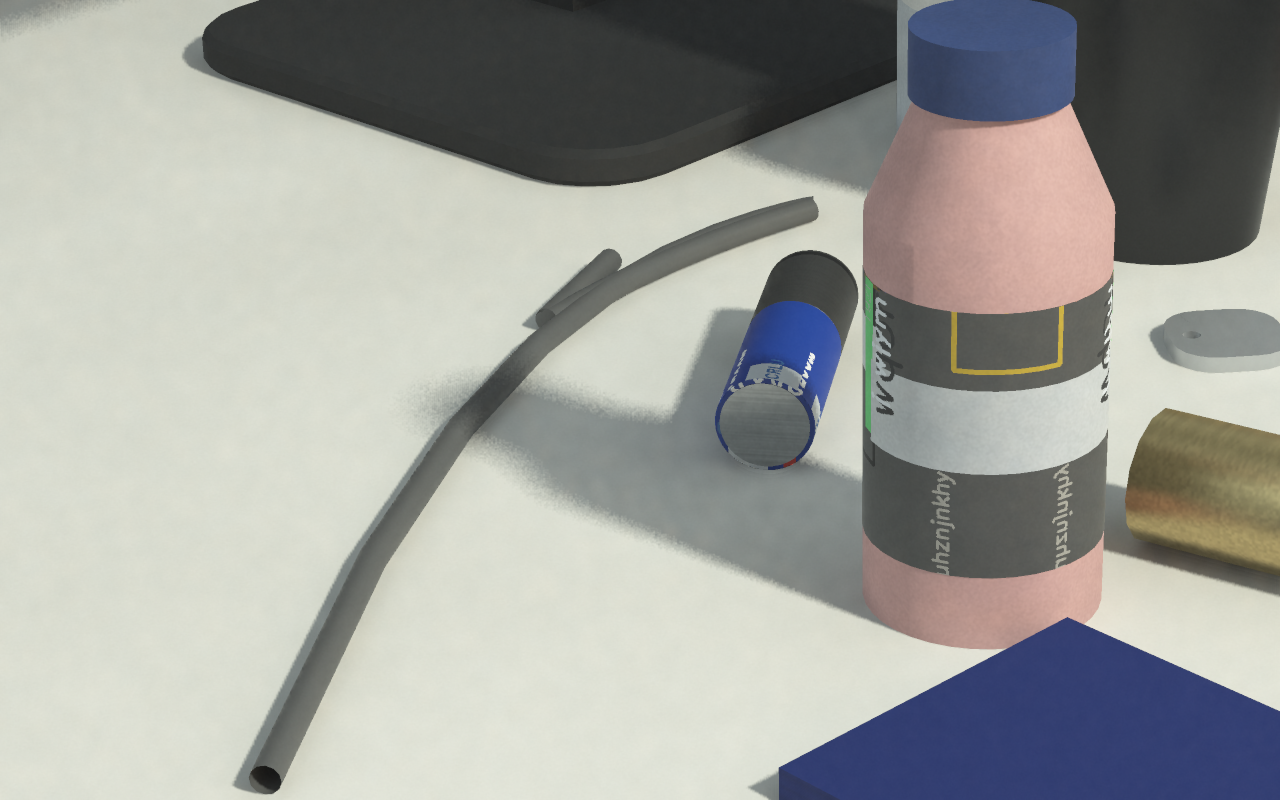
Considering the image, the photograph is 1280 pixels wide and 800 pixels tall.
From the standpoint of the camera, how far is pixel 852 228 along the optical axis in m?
0.81

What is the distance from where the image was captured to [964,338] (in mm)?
597

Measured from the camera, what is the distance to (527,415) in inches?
28.41

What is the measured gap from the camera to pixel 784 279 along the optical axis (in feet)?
2.41

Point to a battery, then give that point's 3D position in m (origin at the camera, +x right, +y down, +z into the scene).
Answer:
[787,361], at (0.031, -0.008, 0.694)

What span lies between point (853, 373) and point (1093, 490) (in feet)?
0.41

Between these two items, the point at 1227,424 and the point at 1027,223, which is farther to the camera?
the point at 1227,424

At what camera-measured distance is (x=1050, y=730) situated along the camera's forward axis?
22.96 inches

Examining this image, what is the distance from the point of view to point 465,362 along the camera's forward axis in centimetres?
74.8

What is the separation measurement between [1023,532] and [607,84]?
301 mm

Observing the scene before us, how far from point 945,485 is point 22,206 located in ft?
1.05

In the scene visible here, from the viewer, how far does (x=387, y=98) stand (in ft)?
2.88

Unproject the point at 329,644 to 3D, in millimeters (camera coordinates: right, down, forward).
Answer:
(-58, 45, 620)

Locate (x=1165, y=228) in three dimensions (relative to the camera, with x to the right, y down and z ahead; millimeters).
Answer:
(123, -40, 782)

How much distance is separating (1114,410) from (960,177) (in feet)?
0.46

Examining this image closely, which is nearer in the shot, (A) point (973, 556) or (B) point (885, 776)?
(B) point (885, 776)

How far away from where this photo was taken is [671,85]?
88.1 centimetres

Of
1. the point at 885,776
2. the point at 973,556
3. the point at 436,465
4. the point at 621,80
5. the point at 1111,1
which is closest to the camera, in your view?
the point at 885,776

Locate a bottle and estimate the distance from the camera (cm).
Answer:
(986, 336), 59.6 cm
